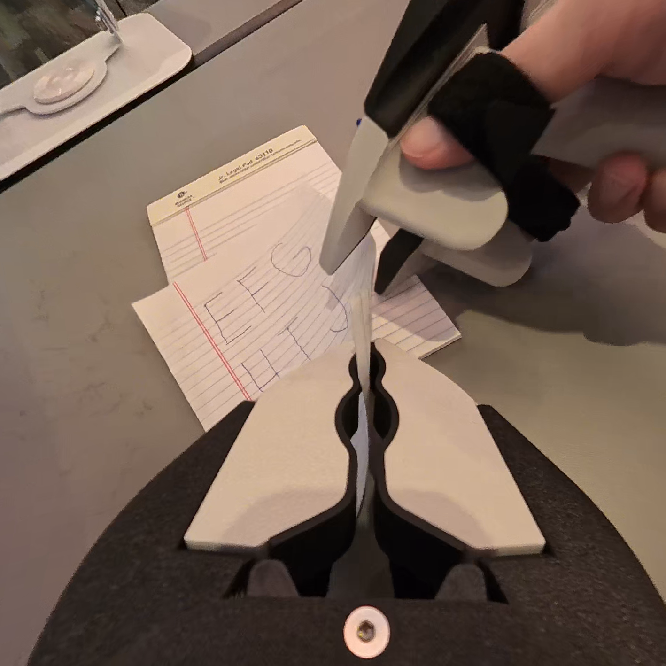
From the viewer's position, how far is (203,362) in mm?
210

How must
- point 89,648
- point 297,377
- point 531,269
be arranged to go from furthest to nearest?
point 531,269 → point 297,377 → point 89,648

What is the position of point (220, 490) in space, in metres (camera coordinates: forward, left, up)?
(0.072, 0.021, -0.031)

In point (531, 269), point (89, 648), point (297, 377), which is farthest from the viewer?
point (531, 269)

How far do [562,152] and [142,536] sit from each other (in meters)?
0.158

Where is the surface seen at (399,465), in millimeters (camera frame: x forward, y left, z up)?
(75, -14, -28)

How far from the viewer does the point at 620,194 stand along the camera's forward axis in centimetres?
11.8

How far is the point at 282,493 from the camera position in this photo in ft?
0.233

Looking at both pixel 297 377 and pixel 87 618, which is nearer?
pixel 87 618

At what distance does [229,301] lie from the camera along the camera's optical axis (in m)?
0.226

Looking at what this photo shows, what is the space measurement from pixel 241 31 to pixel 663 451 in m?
0.470

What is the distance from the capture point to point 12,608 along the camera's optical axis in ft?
0.569

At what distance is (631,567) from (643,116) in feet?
0.407

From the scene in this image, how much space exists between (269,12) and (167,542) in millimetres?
478

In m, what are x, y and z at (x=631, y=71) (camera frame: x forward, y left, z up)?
(0.097, -0.077, 0.066)

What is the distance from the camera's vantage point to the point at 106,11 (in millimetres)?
416

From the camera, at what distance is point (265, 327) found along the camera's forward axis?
210 mm

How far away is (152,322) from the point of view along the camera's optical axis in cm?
23.6

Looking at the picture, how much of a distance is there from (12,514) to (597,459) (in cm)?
27.4

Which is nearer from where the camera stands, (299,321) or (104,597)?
(104,597)

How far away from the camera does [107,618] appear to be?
0.053 meters

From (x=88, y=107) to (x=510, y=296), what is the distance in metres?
0.411
